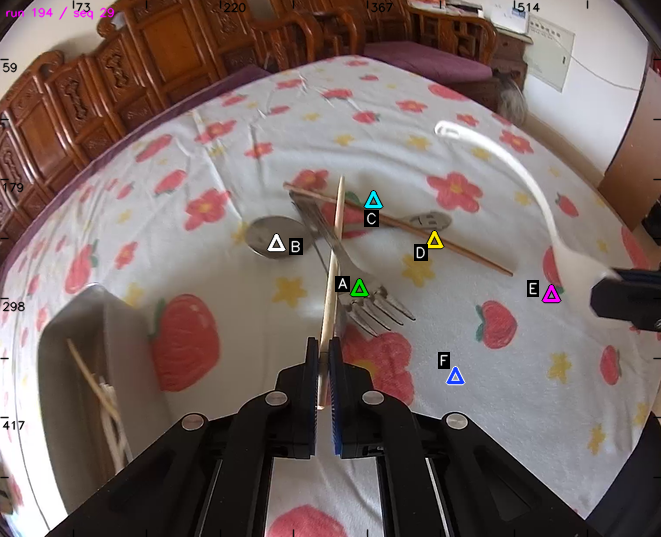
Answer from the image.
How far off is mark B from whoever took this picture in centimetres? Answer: About 19.8 centimeters.
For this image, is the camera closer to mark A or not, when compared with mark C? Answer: Yep.
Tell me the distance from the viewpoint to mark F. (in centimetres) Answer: Approximately 14.5 centimeters.
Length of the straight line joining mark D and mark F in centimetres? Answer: Roughly 10.3 centimeters.
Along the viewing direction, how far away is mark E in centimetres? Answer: Depth: 16.2 centimeters.
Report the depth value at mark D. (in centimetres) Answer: Approximately 19.9 centimeters.
